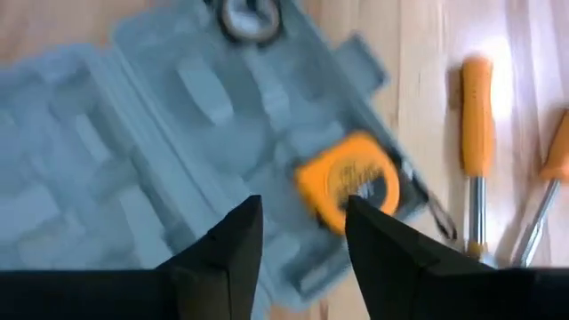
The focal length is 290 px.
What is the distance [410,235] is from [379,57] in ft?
0.647

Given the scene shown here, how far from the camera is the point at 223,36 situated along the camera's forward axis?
0.650 ft

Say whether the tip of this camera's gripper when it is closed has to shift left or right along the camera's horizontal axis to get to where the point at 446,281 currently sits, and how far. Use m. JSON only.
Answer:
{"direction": "right", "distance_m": 0.019}

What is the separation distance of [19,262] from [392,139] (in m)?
0.230

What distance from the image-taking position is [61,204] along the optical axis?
161 millimetres

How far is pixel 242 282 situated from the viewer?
0.240 feet

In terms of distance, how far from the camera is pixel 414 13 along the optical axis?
0.252m

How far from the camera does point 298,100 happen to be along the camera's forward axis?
0.198 m

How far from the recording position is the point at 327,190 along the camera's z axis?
177mm

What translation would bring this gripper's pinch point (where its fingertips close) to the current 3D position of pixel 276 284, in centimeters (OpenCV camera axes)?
(-1.4, 5.3, 5.8)

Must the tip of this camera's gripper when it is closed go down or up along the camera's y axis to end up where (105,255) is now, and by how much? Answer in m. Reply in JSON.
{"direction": "down", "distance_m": 0.035}

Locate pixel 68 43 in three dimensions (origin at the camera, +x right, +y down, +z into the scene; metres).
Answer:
(-0.140, -0.076, 0.188)

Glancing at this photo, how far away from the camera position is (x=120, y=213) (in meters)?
0.158

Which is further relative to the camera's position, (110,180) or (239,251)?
(110,180)

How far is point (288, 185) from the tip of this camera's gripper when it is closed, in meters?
0.075

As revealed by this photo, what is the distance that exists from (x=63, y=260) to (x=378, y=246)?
0.169 metres

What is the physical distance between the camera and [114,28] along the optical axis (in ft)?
0.622

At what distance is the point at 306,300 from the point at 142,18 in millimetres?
206

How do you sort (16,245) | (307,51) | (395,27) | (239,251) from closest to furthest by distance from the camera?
(239,251) → (16,245) → (307,51) → (395,27)

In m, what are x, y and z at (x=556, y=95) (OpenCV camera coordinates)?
(0.254, -0.059, 0.267)

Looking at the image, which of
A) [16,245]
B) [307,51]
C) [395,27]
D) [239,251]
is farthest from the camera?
[395,27]

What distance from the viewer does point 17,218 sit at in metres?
0.156

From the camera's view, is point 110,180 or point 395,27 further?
point 395,27

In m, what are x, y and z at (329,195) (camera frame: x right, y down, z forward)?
(0.028, 0.022, 0.176)

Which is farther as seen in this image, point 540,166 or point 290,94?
point 540,166

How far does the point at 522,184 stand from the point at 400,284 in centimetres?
24.5
